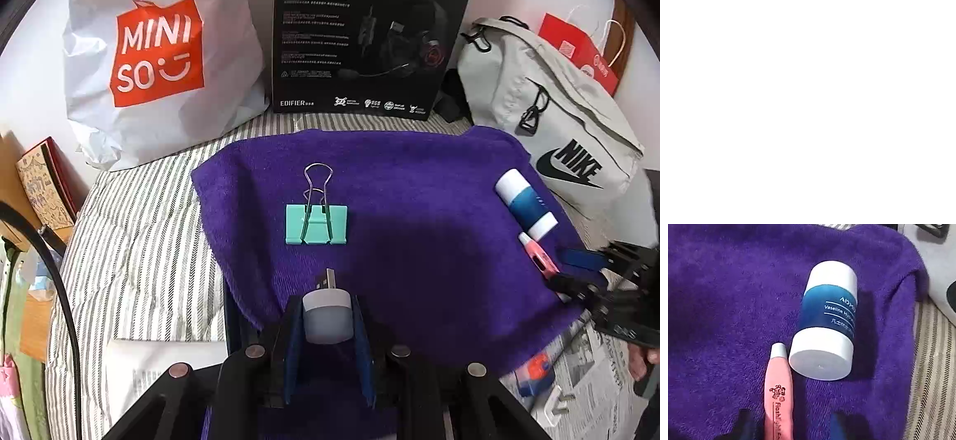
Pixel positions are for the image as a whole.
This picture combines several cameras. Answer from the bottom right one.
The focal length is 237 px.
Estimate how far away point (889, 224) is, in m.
0.242
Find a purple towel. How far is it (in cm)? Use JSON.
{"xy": [695, 325], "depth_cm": 16.6}
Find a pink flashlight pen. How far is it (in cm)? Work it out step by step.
Pixel: (779, 419)
Opposite edges: (765, 418), (792, 418)
Size in pixels = 792 - 765 = 27 px
Real size: about 1.5 cm
Depth = focal length * real size / size in pixels = 237 * 1.5 / 27 = 13.2 cm
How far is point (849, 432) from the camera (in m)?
0.097
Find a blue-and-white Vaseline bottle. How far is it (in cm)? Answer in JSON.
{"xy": [826, 321], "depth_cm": 12.6}
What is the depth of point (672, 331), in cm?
16.4
